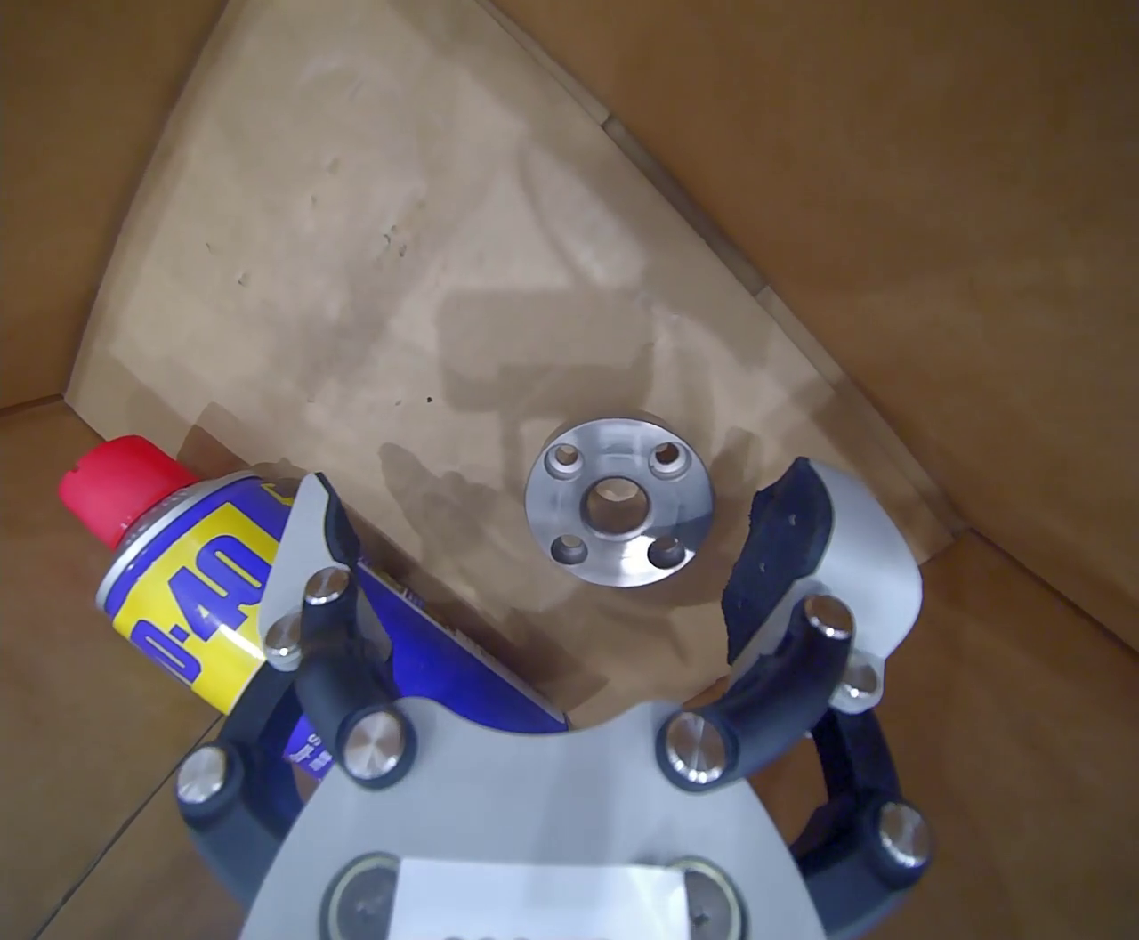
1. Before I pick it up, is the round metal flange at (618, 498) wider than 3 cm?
Yes
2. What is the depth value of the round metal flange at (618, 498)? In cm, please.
13.7 cm
